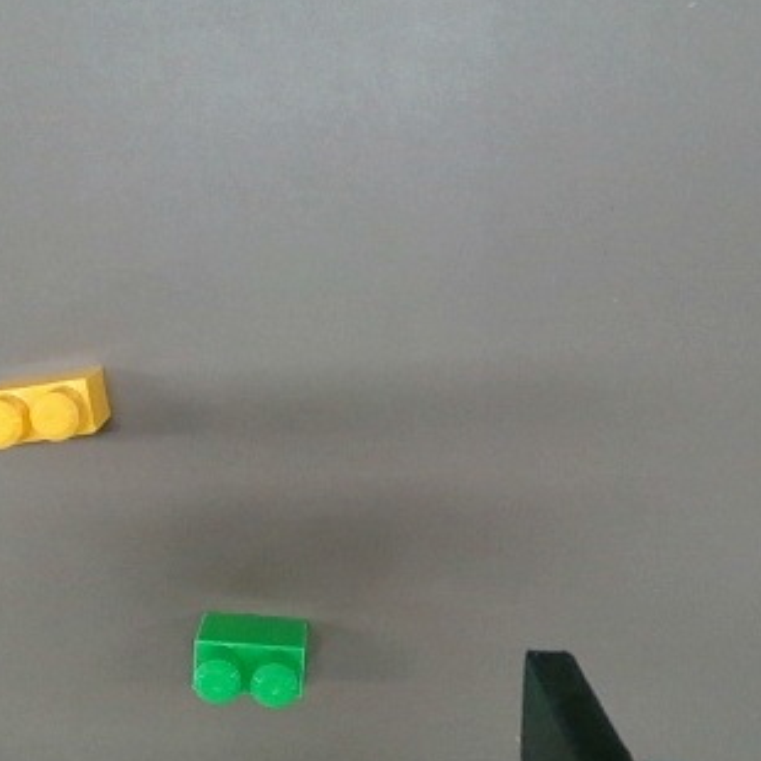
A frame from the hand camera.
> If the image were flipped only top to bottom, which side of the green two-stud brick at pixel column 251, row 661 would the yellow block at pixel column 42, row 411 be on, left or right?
left
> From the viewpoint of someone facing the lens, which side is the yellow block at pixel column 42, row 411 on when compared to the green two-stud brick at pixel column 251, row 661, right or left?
right
